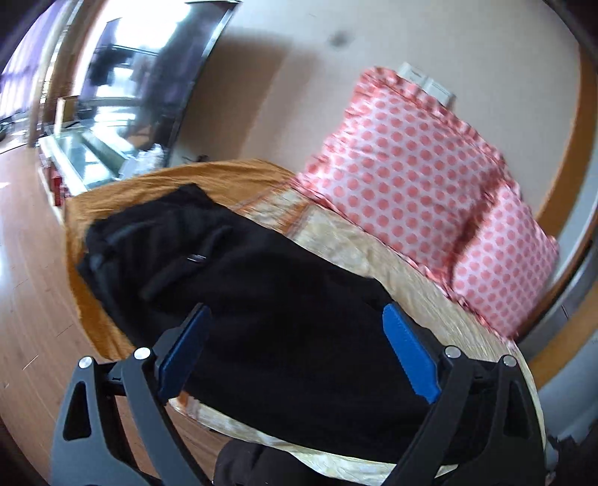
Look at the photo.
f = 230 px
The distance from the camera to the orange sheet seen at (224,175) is 45.4 centimeters.
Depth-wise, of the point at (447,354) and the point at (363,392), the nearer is the point at (447,354).
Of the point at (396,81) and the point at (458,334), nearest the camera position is the point at (458,334).
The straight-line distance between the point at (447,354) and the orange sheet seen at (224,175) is 48.1 centimeters.
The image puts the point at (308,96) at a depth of 61.4 centimeters.
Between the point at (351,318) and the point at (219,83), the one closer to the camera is the point at (351,318).
